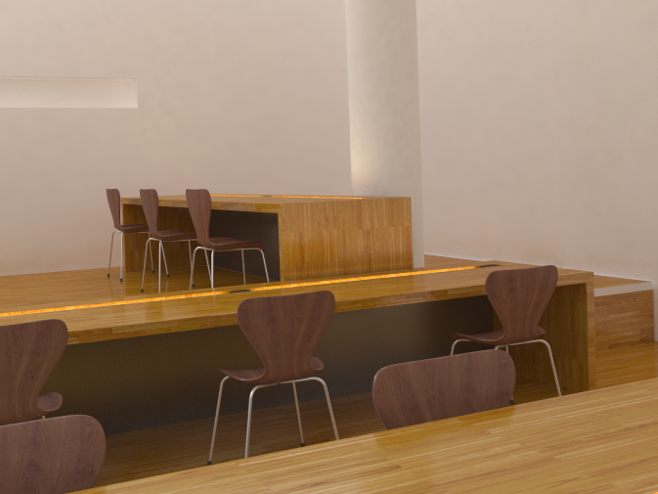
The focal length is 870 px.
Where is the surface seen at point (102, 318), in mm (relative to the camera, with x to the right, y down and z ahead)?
(-864, 271, 3320)

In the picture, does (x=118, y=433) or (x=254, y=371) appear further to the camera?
(x=118, y=433)

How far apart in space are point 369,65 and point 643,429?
3.63 m

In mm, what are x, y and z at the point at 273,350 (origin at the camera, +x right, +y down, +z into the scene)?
(-201, 372, 3146)

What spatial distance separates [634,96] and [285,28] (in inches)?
148

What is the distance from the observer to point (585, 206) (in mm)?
5939

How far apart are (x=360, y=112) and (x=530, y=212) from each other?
195cm

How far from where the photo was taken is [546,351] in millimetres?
4481

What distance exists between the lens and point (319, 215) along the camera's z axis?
4.37 meters

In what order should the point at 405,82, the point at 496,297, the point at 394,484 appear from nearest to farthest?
the point at 394,484, the point at 496,297, the point at 405,82

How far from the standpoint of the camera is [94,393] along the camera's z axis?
12.6 ft

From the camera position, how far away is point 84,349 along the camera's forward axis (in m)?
3.82

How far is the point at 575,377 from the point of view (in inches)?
170

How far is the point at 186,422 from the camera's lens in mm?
4052

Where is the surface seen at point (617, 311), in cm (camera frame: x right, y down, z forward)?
(176, 39, 534)

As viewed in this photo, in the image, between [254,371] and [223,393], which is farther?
[223,393]

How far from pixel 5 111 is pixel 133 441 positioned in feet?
13.9

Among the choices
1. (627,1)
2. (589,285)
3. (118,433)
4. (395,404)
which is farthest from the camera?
(627,1)

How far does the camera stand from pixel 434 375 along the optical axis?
200 cm

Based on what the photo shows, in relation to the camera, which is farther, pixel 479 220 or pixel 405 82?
pixel 479 220

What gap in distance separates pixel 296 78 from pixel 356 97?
129 inches

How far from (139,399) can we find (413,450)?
8.31ft

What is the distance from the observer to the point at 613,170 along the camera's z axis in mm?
5683
